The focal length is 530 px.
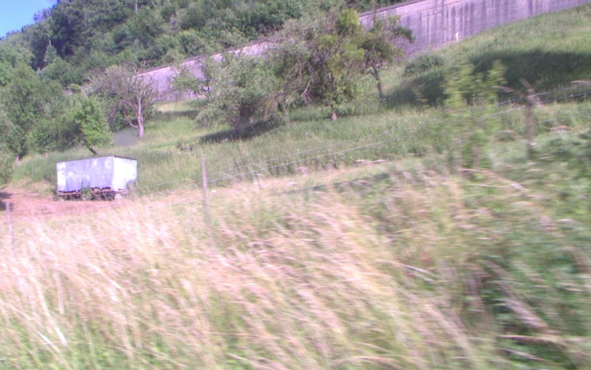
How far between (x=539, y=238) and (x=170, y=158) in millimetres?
34734

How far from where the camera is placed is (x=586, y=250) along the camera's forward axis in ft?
12.8

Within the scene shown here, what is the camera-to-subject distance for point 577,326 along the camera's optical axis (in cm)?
310

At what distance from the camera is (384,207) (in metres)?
5.97

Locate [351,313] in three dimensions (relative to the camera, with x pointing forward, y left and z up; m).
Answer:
(4.19, -0.44, -0.99)

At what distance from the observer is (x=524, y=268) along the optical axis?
364cm

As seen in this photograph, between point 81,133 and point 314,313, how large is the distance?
1823 inches

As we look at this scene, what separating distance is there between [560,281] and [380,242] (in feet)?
6.17

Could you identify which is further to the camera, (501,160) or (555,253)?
(501,160)

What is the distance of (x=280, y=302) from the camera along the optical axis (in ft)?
13.2

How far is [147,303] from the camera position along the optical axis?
5.01 meters

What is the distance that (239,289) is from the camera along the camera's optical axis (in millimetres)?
4165

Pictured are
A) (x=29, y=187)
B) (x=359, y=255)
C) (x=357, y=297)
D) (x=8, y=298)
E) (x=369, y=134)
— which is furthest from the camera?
(x=29, y=187)

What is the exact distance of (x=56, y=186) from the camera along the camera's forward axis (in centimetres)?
3740

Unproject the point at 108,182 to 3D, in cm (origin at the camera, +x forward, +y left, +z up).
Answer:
(3093, 1121, 19)

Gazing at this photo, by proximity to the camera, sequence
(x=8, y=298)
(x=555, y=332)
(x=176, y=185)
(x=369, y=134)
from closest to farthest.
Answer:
(x=555, y=332), (x=8, y=298), (x=369, y=134), (x=176, y=185)

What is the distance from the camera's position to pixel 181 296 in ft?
14.1

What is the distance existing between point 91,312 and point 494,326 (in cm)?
348

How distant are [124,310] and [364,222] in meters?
2.45

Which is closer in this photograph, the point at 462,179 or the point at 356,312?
the point at 356,312

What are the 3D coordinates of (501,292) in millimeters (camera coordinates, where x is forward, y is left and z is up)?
(3772, -1433, -733)

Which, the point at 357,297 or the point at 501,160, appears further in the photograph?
the point at 501,160

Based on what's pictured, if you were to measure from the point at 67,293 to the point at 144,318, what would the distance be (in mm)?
1363
